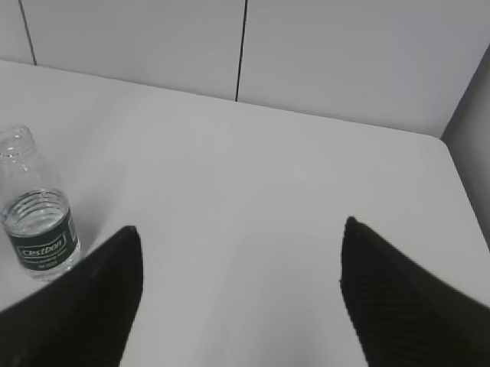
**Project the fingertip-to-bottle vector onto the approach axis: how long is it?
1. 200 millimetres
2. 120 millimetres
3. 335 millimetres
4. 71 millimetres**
1.

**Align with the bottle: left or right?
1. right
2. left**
2.

